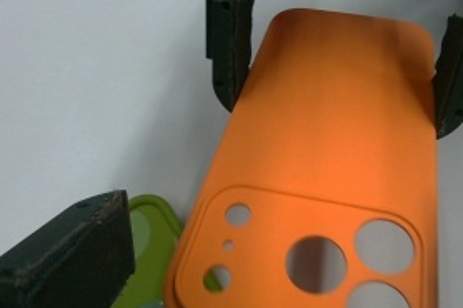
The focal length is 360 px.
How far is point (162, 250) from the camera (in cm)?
18.2
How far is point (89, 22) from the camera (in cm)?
29.4
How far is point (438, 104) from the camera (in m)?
0.133
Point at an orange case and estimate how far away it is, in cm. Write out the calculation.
Position in the image: (323, 162)
Opposite edges: (208, 171), (435, 209)
Size in pixels = √((435 - 208)² + (209 - 171)²) = 230 px
Actual size ≈ 7.5 cm
Distance = focal length · actual size / size in pixels = 360 · 7.5 / 230 = 11.7 cm
